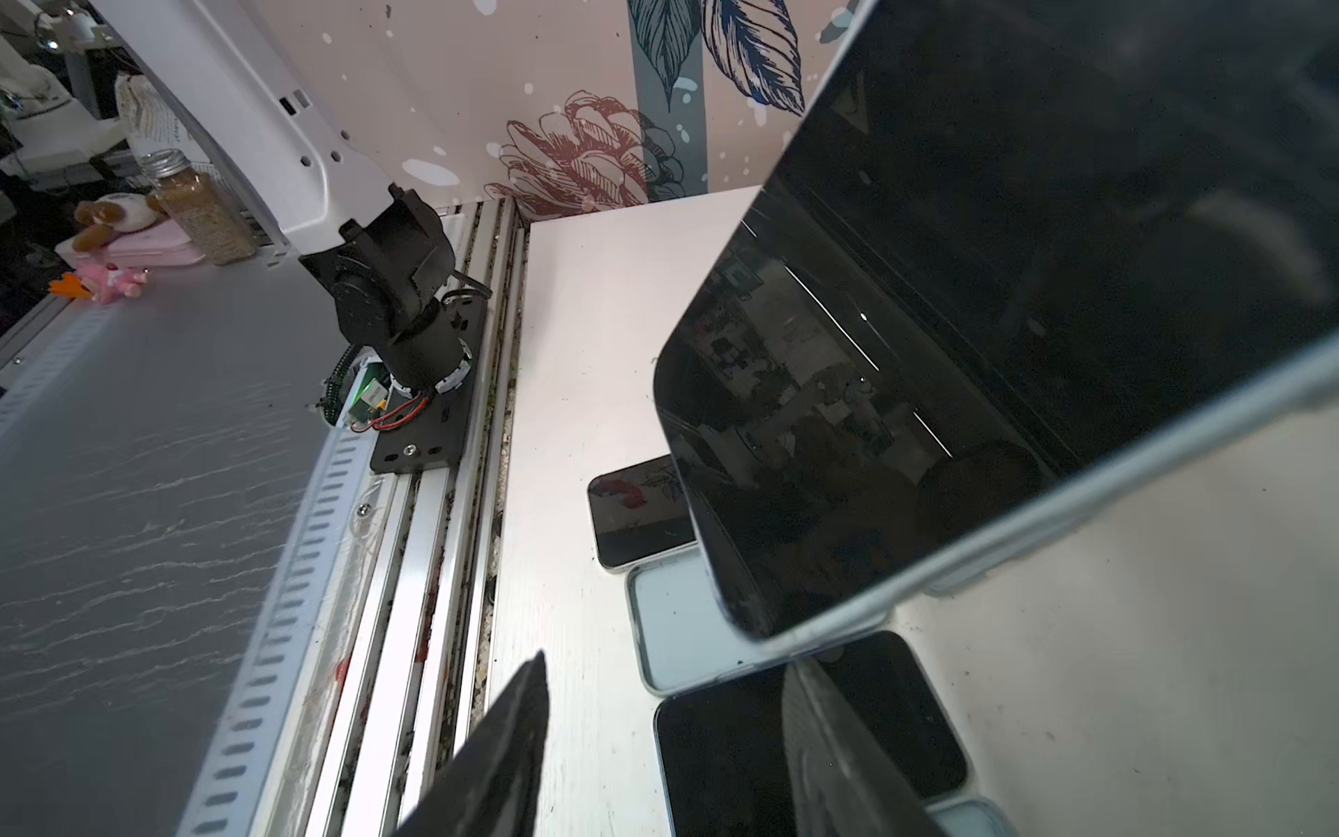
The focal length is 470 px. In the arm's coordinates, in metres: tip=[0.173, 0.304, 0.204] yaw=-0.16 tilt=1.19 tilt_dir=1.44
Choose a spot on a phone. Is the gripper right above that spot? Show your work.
Phone: pixel (718, 727)
Where the gripper would land: (691, 783)
Gap right in the image ≈ 0.016 m
Gap up in the image ≈ 0.023 m
Image right, in the arm's axes = (cos(yaw), sin(yaw)) = (cos(-0.16), sin(-0.16)) = (0.987, -0.159)
Image up, in the arm's axes = (-sin(yaw), cos(yaw)) = (0.159, 0.987)
Move = gap right * image right + gap up * image up = 0.016 * (0.987, -0.159) + 0.023 * (0.159, 0.987) = (0.019, 0.020) m
Goal = tip + move = (0.173, 0.304) + (0.019, 0.020) = (0.192, 0.324) m
Length of the move = sqrt(0.019^2 + 0.020^2) = 0.028 m
Lined up (within 0.02 m)? 0.028 >= 0.02, so no
